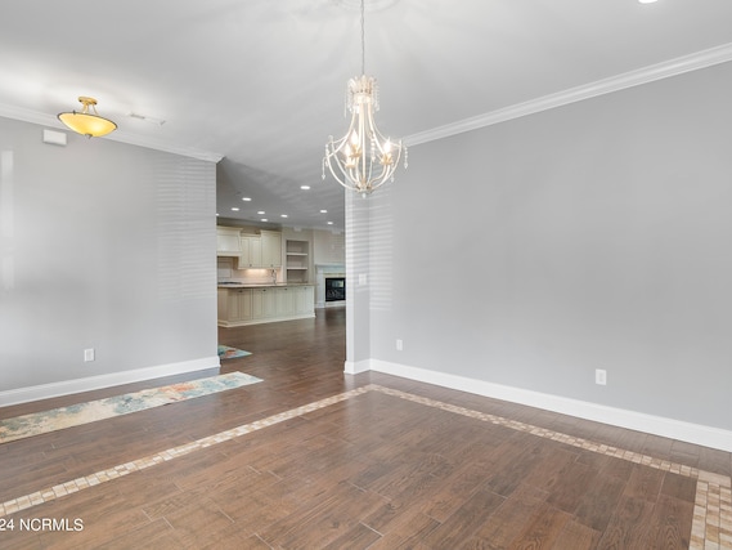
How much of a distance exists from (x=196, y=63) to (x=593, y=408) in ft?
13.4

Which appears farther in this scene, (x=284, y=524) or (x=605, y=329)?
(x=605, y=329)

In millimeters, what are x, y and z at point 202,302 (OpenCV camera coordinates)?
(-2082, 346, 5052)

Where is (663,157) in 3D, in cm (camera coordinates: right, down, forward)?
(222, -87, 282)

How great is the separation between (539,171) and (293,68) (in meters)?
2.24

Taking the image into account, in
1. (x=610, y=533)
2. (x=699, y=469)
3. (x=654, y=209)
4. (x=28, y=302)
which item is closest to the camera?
(x=610, y=533)

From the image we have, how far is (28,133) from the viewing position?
3.83 m

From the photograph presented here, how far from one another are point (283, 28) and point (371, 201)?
8.38 ft

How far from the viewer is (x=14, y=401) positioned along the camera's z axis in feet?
12.3

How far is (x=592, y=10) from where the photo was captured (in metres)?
2.22

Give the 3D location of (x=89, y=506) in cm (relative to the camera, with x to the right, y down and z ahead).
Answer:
(-147, 124, 213)

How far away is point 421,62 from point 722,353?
295 cm

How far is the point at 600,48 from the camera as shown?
8.50 feet

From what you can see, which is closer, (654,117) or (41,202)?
(654,117)

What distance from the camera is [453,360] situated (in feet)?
13.4

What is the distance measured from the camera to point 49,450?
111 inches

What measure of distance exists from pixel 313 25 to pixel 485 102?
174cm

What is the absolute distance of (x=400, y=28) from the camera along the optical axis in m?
2.42

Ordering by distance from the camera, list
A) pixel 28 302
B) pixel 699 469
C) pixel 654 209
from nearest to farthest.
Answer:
pixel 699 469, pixel 654 209, pixel 28 302

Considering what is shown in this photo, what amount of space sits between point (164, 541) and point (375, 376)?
9.64 ft

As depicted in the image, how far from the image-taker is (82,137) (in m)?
4.16

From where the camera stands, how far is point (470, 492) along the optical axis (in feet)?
7.21
